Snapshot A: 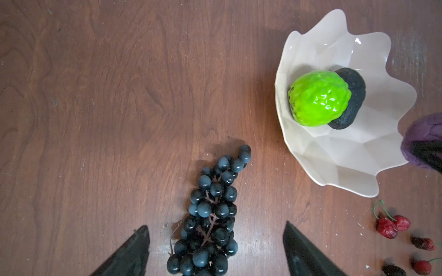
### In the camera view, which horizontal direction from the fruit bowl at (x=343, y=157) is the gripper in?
Left

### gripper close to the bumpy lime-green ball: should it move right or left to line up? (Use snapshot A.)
Right

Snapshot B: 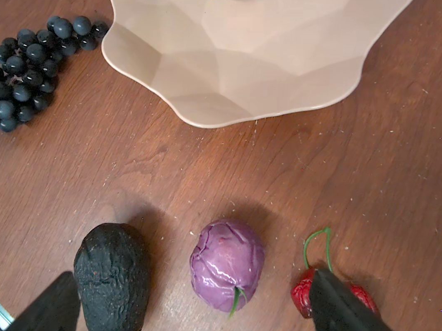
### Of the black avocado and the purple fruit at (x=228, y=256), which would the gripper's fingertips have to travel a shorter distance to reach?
The purple fruit

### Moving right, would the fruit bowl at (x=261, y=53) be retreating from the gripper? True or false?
True

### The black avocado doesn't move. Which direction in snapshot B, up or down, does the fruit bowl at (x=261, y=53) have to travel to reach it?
Down

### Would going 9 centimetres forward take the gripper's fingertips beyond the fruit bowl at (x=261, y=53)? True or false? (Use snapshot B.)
False

